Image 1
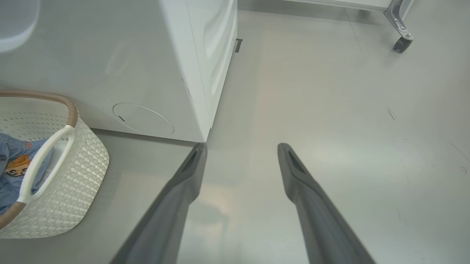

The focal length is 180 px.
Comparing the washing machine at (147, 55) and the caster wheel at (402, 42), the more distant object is the caster wheel.
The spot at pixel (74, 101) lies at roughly 309 mm from the camera.
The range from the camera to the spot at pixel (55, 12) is 174 mm.
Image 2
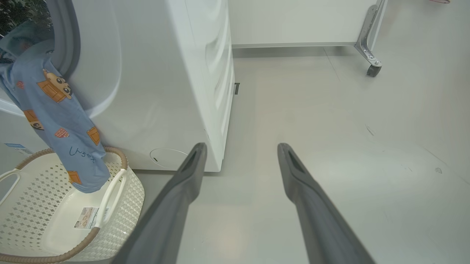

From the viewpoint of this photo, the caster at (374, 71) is 733 mm away.
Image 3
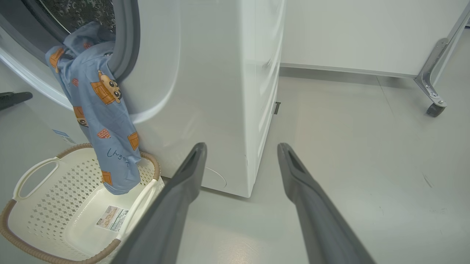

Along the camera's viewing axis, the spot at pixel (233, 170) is 372 mm out.
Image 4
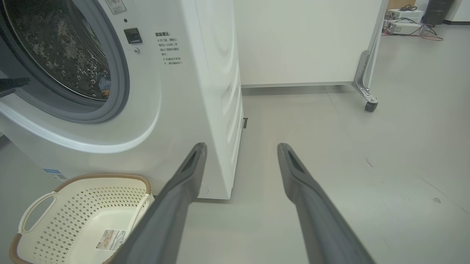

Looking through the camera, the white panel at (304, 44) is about 829 mm away.
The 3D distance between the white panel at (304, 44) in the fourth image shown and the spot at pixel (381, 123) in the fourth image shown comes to 492 mm.
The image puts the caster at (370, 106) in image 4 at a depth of 806 mm.
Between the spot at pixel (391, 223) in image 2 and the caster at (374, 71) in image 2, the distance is 644 mm.
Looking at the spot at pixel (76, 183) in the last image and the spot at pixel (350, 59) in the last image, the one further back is the spot at pixel (350, 59) in the last image.
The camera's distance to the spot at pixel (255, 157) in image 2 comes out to 546 mm.
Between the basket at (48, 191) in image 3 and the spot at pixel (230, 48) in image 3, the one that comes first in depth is the spot at pixel (230, 48) in image 3.
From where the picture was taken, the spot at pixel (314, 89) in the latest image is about 1071 mm away.
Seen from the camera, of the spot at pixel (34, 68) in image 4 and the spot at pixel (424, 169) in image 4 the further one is the spot at pixel (424, 169) in image 4.
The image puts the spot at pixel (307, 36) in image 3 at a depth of 740 mm.
